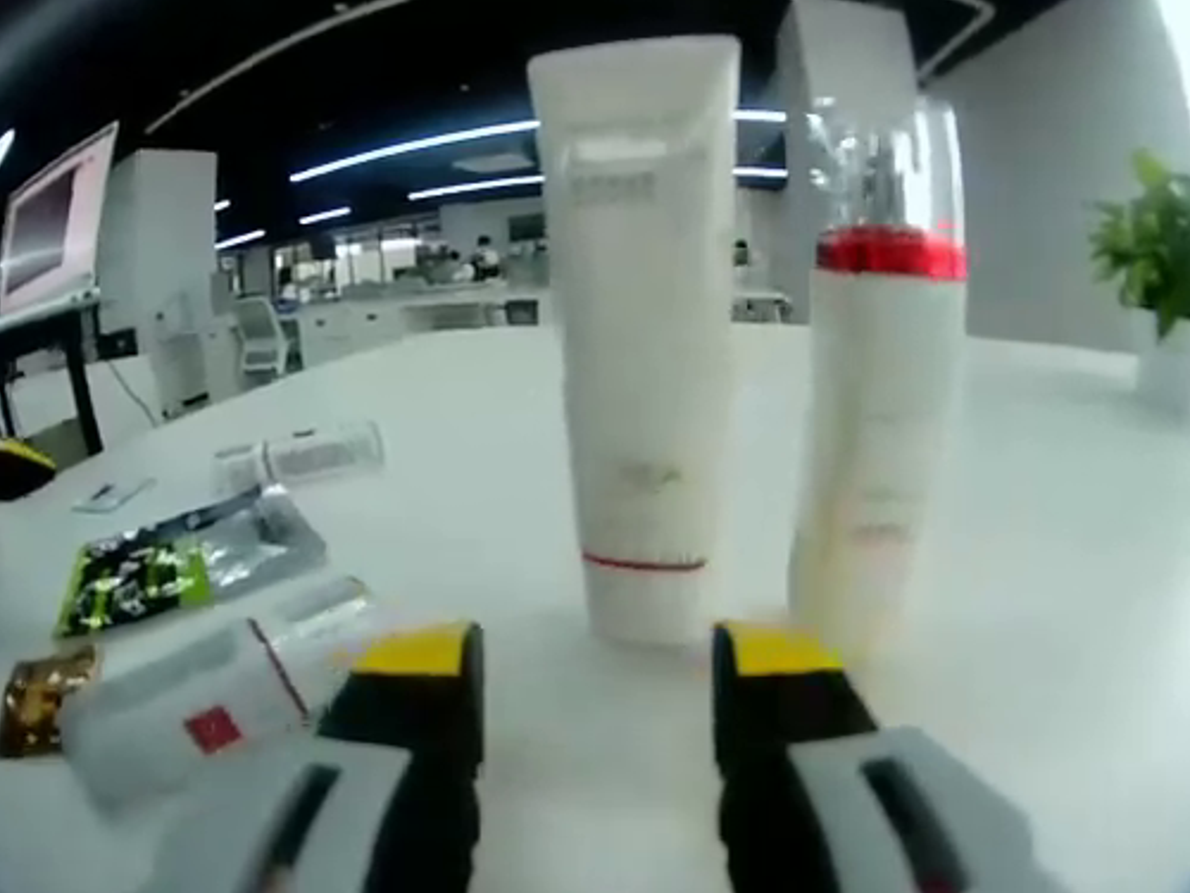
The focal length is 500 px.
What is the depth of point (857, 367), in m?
0.111
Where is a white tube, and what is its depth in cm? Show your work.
Location: (639, 336)
Edge pixels: (562, 342), (731, 342)
Apparent size = 731 - 562 = 169 px
Actual size ≈ 4.5 cm
Depth = focal length × actual size / apparent size = 500 × 4.5 / 169 = 13.3 cm
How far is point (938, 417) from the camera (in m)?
0.105
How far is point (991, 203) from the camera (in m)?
2.012
